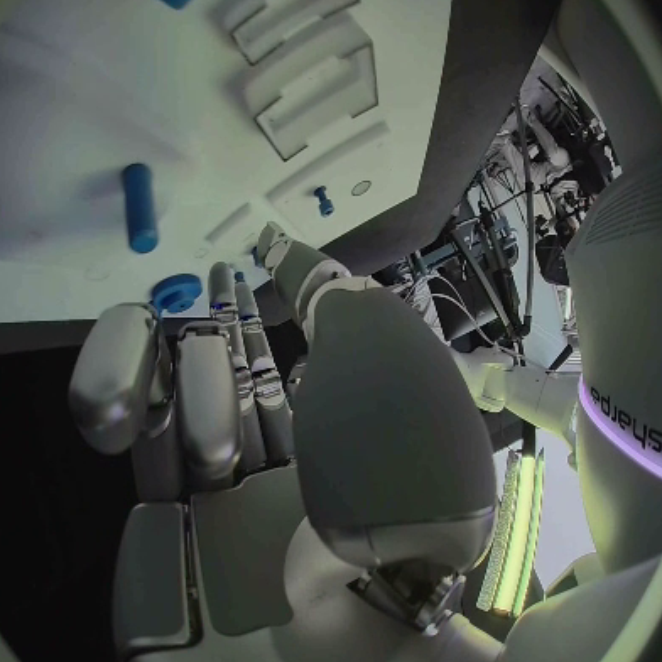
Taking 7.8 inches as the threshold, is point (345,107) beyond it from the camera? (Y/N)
N
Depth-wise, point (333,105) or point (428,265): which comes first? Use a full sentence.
Of point (333,105) and point (428,265), nearest the camera position is point (333,105).
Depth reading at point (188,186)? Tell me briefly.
Measured from the camera, point (188,186) is 4.9 inches away.
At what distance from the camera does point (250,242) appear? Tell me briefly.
The range from the camera to point (250,242) is 8.7 inches.
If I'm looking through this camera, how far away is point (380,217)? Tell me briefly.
The camera sees point (380,217) at a depth of 13.2 inches.
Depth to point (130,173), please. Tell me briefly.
The image puts point (130,173) at a depth of 3.2 inches.
